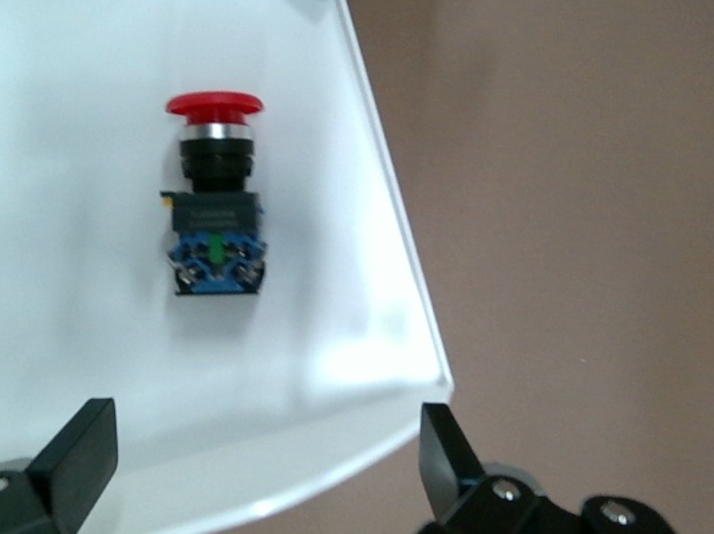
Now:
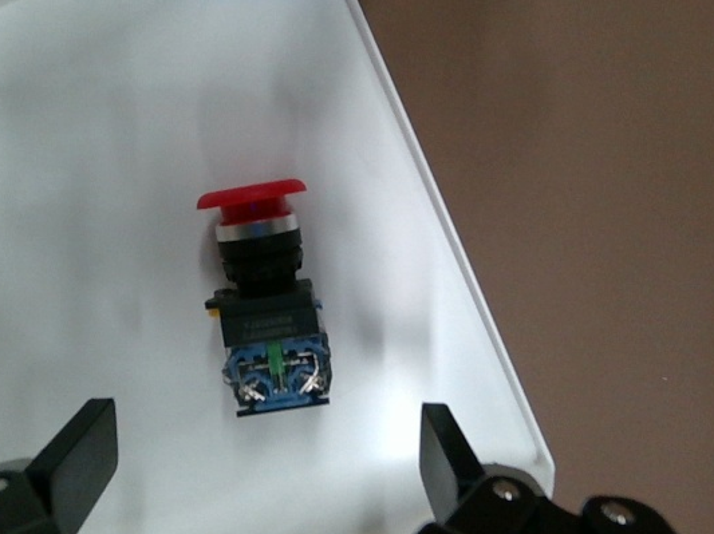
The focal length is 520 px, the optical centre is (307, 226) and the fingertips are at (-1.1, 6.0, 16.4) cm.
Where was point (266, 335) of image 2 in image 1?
[210, 225]
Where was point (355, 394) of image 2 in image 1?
[283, 289]
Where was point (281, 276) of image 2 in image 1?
[231, 177]
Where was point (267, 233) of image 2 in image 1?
[223, 136]
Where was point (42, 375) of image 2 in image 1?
[7, 247]
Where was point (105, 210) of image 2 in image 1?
[85, 106]
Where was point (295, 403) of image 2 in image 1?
[228, 290]
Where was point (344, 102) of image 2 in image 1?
[310, 43]
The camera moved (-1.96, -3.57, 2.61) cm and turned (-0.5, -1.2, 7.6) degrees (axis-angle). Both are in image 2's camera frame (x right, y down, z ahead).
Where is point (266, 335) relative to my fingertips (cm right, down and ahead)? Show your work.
In image 1: (210, 225)
Lens distortion: small
Corrected for the turn = (210, 225) rotated by (0.5, 1.2, -7.6) degrees = (222, 233)
Disparity in y = 233 - 335 = -102 px
Pixels from centre = 233 - 226 = 7 px
Depth = (focal length * move down - pixels from centre * move ahead) / disparity = (520 * (-3.57) - 7 * 2.61) / (-102) = (-1856.4 - 18.27) / (-102) = -1874.67 / (-102) = 18.4 cm
Right of the camera = (x - centre x) * depth / focal length = (266 - 307) * 18.4 / 520 = -1.5 cm
Down from the camera = (y - centre y) * depth / focal length = (335 - 226) * 18.4 / 520 = 3.9 cm
Offset = (right, down, depth) - fingertips = (-1.5, 3.9, 18.4) - (-1.1, 6.0, 16.4) = (-0.4, -2.1, 2.0) cm
Between the fingers? no
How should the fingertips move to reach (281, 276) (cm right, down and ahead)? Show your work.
In image 1: (231, 177)
Lens distortion: small
Corrected for the turn = (231, 177) rotated by (0.5, 1.2, -7.6) degrees = (236, 182)
Disparity in y = 182 - 276 = -94 px
Pixels from centre = 182 - 226 = -44 px
Depth = (focal length * move down - pixels from centre * move ahead) / disparity = (520 * (-3.57) - (-44) * 2.61) / (-94) = (-1856.4 - (-114.84)) / (-94) = -1741.56 / (-94) = 18.5 cm
Right of the camera = (x - centre x) * depth / focal length = (281 - 307) * 18.5 / 520 = -0.9 cm
Down from the camera = (y - centre y) * depth / focal length = (276 - 226) * 18.5 / 520 = 1.8 cm
Offset = (right, down, depth) - fingertips = (-0.9, 1.8, 18.5) - (-1.1, 6.0, 16.4) = (0.2, -4.2, 2.1) cm
Between the fingers? no
